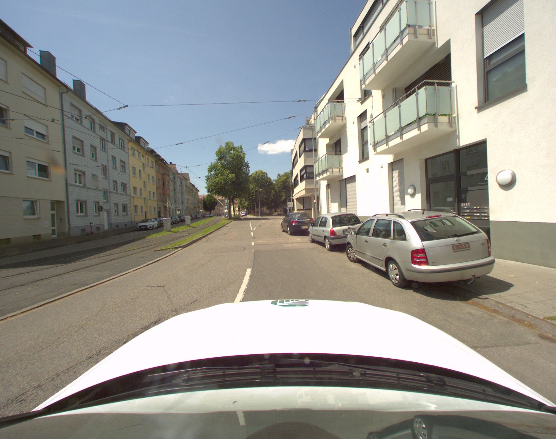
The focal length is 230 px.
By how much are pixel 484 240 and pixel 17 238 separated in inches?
972

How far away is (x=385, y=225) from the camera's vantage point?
5546 millimetres

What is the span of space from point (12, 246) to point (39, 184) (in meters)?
5.39

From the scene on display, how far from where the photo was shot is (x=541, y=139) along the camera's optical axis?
184 inches

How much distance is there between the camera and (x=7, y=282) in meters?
6.83

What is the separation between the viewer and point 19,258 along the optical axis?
11.8 meters

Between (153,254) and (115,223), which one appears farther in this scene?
(115,223)

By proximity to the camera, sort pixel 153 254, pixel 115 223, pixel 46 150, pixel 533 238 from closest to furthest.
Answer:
1. pixel 533 238
2. pixel 153 254
3. pixel 46 150
4. pixel 115 223

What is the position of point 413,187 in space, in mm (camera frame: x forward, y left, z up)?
(8551, -5134, 1206)

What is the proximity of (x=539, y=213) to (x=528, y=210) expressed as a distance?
22 centimetres

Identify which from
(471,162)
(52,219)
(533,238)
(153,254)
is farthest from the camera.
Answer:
(52,219)

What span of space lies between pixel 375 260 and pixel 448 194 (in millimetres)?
5587

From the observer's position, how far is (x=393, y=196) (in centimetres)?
1017

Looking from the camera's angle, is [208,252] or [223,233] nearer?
[208,252]

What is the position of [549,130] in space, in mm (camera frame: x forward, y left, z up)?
(4545, -5628, 1818)

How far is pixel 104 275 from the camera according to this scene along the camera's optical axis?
6903 mm

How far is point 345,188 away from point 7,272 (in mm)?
15747

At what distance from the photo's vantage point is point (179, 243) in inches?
518

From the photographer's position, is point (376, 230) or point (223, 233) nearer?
point (376, 230)

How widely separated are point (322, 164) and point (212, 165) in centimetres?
4157

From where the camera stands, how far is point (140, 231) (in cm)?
2965

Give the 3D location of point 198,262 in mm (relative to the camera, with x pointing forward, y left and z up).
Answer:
(7948, 2622, -1399)

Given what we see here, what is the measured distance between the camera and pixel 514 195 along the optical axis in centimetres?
528
